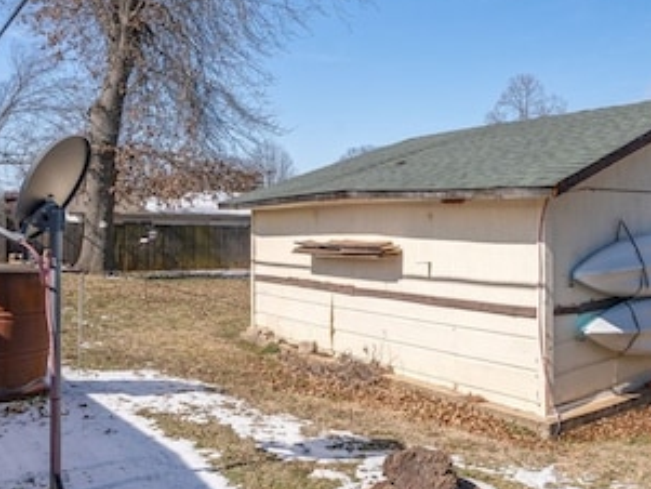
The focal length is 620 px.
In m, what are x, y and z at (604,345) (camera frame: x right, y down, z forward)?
(3.14, 1.15, 6.48)

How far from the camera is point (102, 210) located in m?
19.0

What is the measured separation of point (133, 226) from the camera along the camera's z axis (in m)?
24.4

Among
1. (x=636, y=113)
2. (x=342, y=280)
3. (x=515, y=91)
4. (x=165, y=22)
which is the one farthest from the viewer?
(x=515, y=91)

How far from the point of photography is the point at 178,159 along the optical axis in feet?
62.8

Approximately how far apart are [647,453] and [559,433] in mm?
905

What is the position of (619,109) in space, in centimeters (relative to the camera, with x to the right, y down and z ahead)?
(428, -198, 825)

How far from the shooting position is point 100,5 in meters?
18.1

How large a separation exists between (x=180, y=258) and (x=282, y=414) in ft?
62.0

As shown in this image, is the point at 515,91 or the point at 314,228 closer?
the point at 314,228

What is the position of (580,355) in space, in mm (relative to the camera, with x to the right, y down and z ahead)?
(2821, 1251, 6424)

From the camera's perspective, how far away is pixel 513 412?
6380 millimetres

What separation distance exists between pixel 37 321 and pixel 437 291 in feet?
13.7

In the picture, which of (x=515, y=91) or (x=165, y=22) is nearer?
(x=165, y=22)

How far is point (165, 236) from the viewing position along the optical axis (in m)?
24.8

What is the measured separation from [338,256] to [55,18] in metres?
12.7

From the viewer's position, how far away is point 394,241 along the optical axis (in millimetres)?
8058

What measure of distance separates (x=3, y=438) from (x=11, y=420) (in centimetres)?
48

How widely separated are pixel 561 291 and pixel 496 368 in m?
1.17

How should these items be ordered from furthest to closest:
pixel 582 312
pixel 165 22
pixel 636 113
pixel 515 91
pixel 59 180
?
1. pixel 515 91
2. pixel 165 22
3. pixel 636 113
4. pixel 582 312
5. pixel 59 180

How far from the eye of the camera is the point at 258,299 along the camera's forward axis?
12055 millimetres

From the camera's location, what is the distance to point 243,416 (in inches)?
263

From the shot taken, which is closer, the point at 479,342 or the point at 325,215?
the point at 479,342
